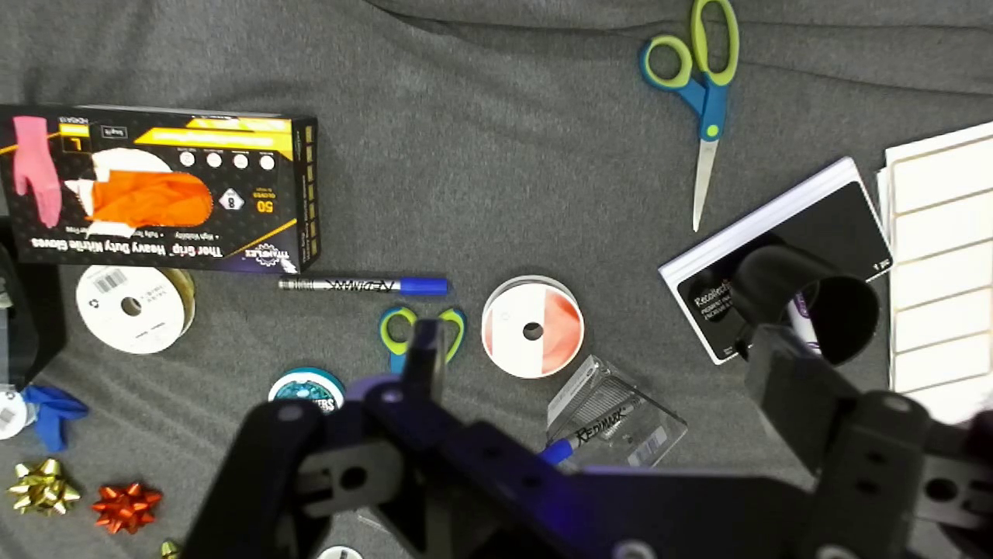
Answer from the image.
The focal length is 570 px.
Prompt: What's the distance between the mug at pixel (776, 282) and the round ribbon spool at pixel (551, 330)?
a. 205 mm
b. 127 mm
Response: a

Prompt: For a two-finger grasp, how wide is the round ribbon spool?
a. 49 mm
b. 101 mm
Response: b

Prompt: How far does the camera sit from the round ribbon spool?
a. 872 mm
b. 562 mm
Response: b

